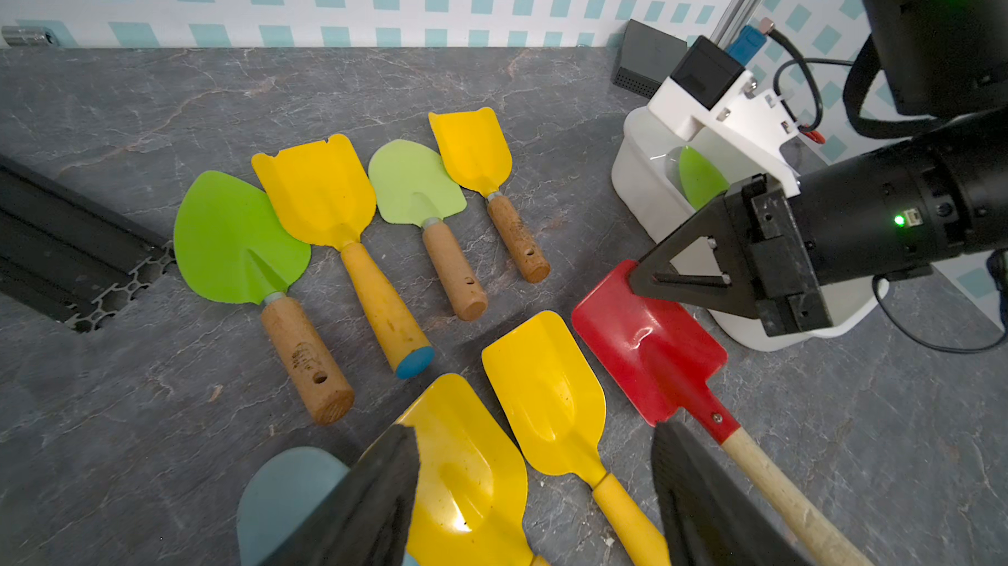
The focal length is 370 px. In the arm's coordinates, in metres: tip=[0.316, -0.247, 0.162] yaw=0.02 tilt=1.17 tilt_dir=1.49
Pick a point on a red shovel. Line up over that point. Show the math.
Red shovel: pixel (662, 358)
Spot straight below the gripper: (470, 508)
Gap right in the picture ~ 0.120 m
Gap up in the picture ~ 0.077 m
Picture right, in the arm's axes = (cos(yaw), sin(yaw)) = (cos(0.02), sin(0.02)) = (1.000, 0.020)
Picture up, in the arm's axes = (-sin(yaw), cos(yaw)) = (-0.020, 1.000)
Move = gap right * picture right + gap up * picture up = 0.120 * (1.000, 0.020) + 0.077 * (-0.020, 1.000) = (0.118, 0.079) m
New position = tip + move = (0.316, -0.247) + (0.118, 0.079) = (0.434, -0.168) m
Length of the move = sqrt(0.118**2 + 0.079**2) = 0.142 m
Already lined up (within 0.02 m)? 0.142 >= 0.02, so no
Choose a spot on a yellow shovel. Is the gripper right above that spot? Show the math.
Yellow shovel: pixel (316, 181)
Spot straight below the gripper: (470, 508)
Gap right in the picture ~ -0.142 m
Gap up in the picture ~ 0.198 m
Picture right, in the arm's axes = (cos(yaw), sin(yaw)) = (cos(0.02), sin(0.02)) = (1.000, 0.020)
Picture up, in the arm's axes = (-sin(yaw), cos(yaw)) = (-0.020, 1.000)
Move = gap right * picture right + gap up * picture up = -0.142 * (1.000, 0.020) + 0.198 * (-0.020, 1.000) = (-0.146, 0.195) m
New position = tip + move = (0.316, -0.247) + (-0.146, 0.195) = (0.170, -0.052) m
Length of the move = sqrt((-0.146)**2 + 0.195**2) = 0.244 m
Lined up (within 0.02 m)? 0.244 >= 0.02, so no
